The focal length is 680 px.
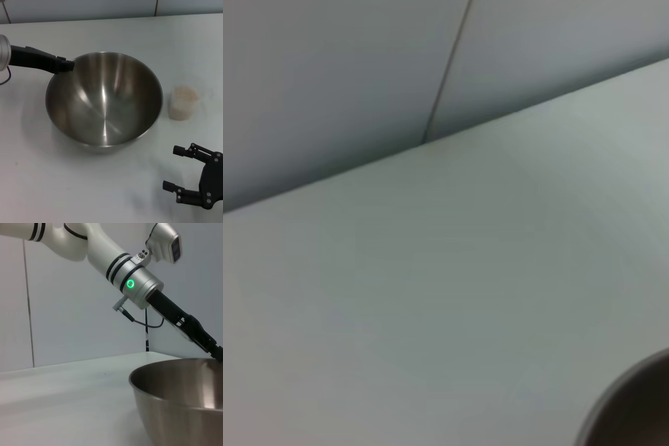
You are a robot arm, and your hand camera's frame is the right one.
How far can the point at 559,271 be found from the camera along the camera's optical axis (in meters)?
0.415

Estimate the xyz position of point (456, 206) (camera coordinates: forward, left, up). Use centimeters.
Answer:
(44.5, -0.7, 1.1)

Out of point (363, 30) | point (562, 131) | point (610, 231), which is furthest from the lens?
point (562, 131)

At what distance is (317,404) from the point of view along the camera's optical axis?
1.018ft

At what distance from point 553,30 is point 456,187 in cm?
16.3

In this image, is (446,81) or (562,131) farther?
(562,131)

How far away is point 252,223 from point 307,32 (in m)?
0.109

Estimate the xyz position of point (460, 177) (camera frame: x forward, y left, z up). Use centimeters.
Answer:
(47.1, -1.0, 3.1)

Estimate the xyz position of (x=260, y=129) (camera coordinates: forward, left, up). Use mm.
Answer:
(374, 102, 51)

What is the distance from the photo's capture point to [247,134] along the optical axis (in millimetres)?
369

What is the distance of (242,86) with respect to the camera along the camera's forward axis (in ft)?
1.127

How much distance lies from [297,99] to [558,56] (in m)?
0.270

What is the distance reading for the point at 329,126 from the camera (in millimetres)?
414

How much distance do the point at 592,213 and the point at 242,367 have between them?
259 mm

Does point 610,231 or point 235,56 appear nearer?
point 235,56

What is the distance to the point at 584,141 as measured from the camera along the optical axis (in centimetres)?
54.1

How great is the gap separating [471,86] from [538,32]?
69mm

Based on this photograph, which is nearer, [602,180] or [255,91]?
[255,91]

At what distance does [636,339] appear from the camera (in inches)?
15.28

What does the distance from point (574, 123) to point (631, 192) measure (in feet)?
0.296

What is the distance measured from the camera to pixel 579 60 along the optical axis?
0.606 meters

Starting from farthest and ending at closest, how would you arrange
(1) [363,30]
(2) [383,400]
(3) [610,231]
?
(3) [610,231] → (1) [363,30] → (2) [383,400]

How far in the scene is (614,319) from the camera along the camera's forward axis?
0.396 metres
